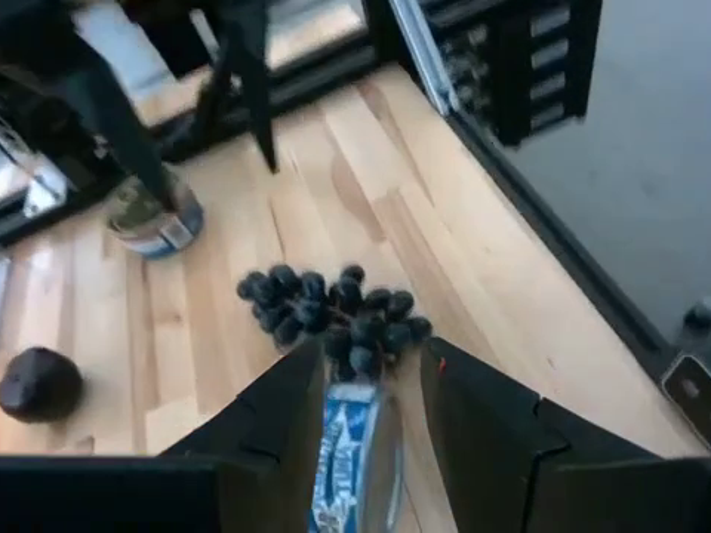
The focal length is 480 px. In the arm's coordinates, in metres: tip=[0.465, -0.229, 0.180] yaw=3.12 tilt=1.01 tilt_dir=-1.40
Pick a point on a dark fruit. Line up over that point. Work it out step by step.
Dark fruit: pixel (402, 298)
Going straight down, the gripper lands at: (457, 509)
Error right in the image ~ -0.015 m
Error up in the image ~ 0.121 m
Image right, in the arm's axes = (cos(yaw), sin(yaw)) = (cos(3.12), sin(3.12)) = (-1.000, 0.022)
Image up, in the arm's axes = (-sin(yaw), cos(yaw)) = (-0.022, -1.000)
Move = error right * image right + error up * image up = -0.015 * (-1.000, 0.022) + 0.121 * (-0.022, -1.000) = (0.012, -0.121) m
Target = tip + move = (0.465, -0.229) + (0.012, -0.121) = (0.477, -0.350) m
Distance to move = sqrt(0.012**2 + (-0.121)**2) = 0.122 m
Lined up to begin with (within 0.02 m)? 0.122 >= 0.02, so no
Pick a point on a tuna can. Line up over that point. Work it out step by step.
Tuna can: pixel (154, 231)
Going straight down, the gripper lands at: (457, 509)
Error right in the image ~ -0.229 m
Error up in the image ~ 0.232 m
Image right, in the arm's axes = (cos(yaw), sin(yaw)) = (cos(3.12), sin(3.12)) = (-1.000, 0.022)
Image up, in the arm's axes = (-sin(yaw), cos(yaw)) = (-0.022, -1.000)
Move = error right * image right + error up * image up = -0.229 * (-1.000, 0.022) + 0.232 * (-0.022, -1.000) = (0.224, -0.237) m
Target = tip + move = (0.465, -0.229) + (0.224, -0.237) = (0.689, -0.466) m
Distance to move = sqrt(0.224**2 + (-0.237)**2) = 0.326 m
Lined up to begin with (within 0.02 m)? 0.326 >= 0.02, so no
